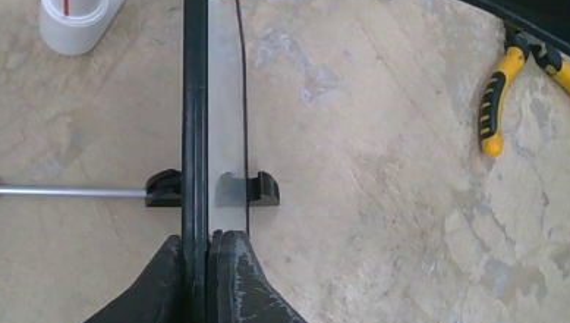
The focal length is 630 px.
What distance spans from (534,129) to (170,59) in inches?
10.07

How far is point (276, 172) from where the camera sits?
373mm

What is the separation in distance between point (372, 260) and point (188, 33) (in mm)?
264

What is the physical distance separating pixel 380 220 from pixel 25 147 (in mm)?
210

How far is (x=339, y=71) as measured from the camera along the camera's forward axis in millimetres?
406

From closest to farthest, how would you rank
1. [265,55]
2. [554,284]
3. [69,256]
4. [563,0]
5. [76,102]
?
[563,0], [69,256], [76,102], [265,55], [554,284]

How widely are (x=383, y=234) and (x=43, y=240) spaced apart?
0.643ft

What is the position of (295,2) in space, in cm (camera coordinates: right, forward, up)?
(0.6, 40.8, 10.4)

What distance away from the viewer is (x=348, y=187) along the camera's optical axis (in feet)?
1.269

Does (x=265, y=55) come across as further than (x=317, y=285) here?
Yes

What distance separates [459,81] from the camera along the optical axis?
436mm

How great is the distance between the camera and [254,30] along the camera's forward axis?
39.3 centimetres

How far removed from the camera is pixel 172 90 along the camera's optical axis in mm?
365

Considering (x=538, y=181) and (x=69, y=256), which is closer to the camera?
(x=69, y=256)

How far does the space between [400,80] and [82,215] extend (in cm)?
22.0

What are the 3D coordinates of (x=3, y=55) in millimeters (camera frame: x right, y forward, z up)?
(-156, 336, 59)

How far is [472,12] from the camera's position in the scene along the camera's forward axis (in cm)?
45.7

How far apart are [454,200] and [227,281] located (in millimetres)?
324

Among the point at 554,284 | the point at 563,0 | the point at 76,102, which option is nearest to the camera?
the point at 563,0

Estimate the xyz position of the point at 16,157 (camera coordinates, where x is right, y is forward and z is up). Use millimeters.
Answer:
(-143, 325, 2)

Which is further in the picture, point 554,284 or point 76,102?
point 554,284

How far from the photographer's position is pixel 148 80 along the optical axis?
14.23 inches

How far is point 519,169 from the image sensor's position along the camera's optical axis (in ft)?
1.425
